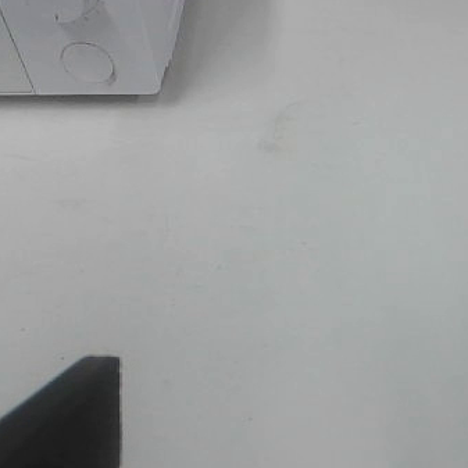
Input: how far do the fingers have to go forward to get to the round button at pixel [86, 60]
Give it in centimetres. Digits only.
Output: 40.3
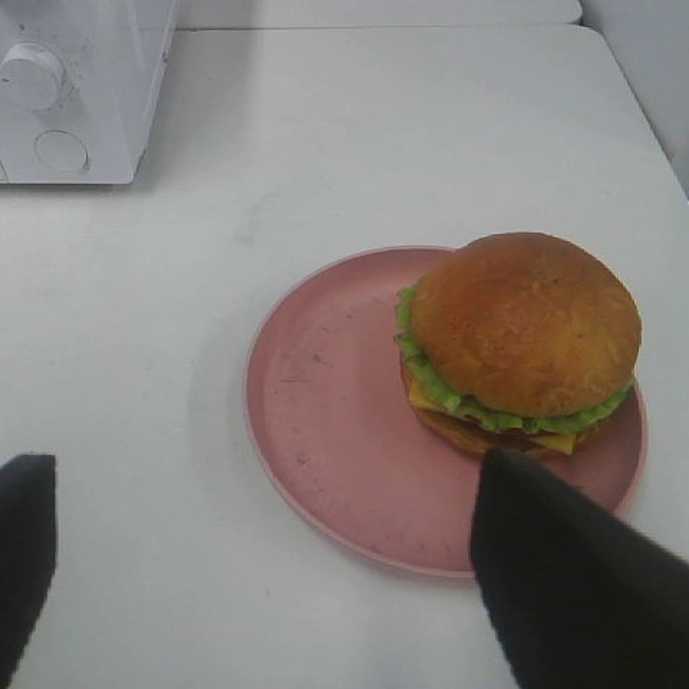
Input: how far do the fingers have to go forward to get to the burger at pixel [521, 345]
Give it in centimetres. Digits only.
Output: 19.3
